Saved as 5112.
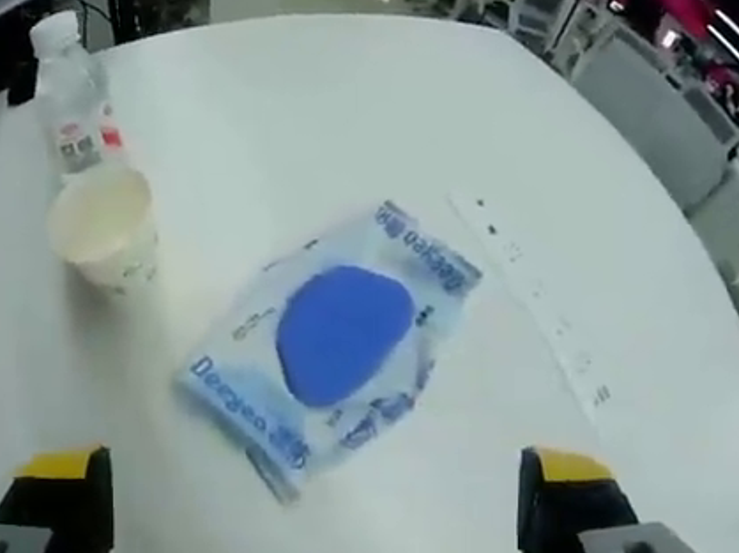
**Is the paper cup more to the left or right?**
left

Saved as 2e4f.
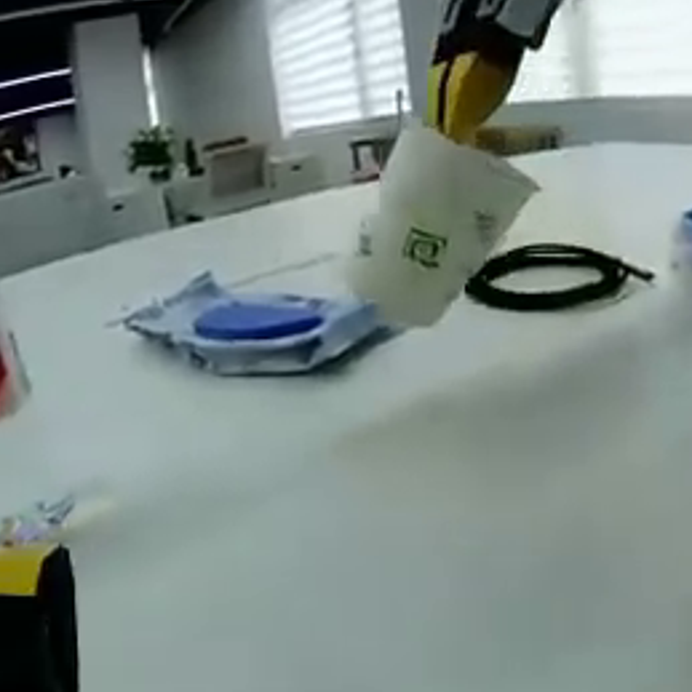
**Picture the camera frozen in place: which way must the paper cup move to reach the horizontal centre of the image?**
left

